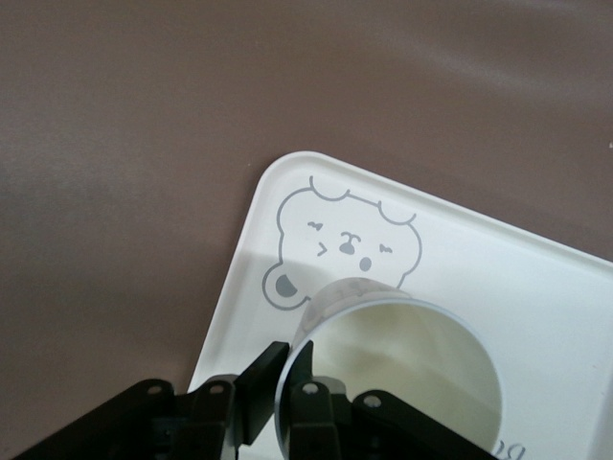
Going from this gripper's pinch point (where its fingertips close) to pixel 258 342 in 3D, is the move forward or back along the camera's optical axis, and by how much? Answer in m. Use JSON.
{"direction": "forward", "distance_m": 0.078}

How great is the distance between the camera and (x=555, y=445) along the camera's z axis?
0.902 ft

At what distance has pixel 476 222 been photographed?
0.263 meters

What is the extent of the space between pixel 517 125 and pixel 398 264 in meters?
0.138

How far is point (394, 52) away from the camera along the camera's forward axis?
10.20 inches

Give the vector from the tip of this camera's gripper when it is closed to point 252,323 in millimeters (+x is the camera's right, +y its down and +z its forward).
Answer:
(-27, -4, 78)

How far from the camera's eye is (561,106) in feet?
0.909

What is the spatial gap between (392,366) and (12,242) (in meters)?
0.238

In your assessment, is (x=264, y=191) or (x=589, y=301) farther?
(x=589, y=301)

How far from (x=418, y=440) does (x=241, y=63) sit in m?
0.235

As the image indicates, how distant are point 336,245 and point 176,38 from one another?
17.1 cm

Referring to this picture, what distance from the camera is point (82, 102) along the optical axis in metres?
0.231

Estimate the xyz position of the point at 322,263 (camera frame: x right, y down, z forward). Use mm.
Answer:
(9, 19, 249)

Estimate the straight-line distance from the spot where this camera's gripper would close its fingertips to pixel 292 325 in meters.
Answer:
0.082

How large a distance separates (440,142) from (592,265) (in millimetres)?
148

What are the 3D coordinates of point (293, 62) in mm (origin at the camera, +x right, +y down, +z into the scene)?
(-11, -116, 249)

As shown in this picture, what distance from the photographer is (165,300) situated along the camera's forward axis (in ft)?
0.781

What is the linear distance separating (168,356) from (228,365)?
3.9cm

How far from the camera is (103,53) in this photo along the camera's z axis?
23.3cm

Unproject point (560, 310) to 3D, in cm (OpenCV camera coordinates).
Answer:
(18.7, 5.6, 27.4)

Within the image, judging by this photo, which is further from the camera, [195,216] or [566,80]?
[566,80]

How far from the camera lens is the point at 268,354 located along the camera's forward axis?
14.8 cm

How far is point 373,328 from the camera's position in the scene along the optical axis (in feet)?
0.706

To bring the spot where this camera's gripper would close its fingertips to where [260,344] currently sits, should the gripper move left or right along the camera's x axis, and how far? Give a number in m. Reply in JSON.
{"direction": "left", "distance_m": 0.022}
